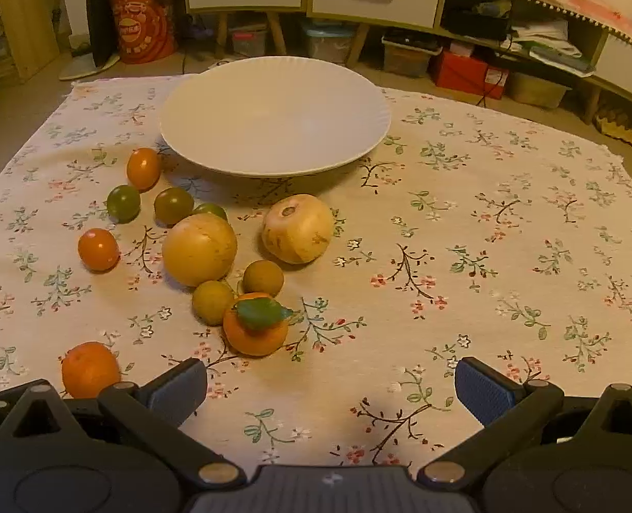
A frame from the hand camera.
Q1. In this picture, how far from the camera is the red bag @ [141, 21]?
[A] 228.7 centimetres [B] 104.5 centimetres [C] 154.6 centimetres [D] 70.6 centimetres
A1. [B] 104.5 centimetres

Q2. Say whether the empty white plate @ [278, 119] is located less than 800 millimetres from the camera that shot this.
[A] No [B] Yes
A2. [B] Yes

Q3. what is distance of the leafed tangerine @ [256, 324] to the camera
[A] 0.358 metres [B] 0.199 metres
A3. [B] 0.199 metres

